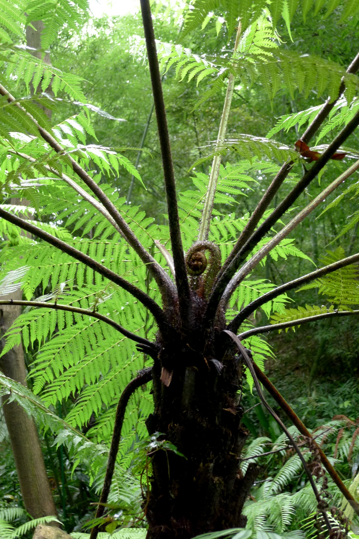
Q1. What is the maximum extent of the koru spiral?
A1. Roughly 0.12 m

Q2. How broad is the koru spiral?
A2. Roughly 0.08 m

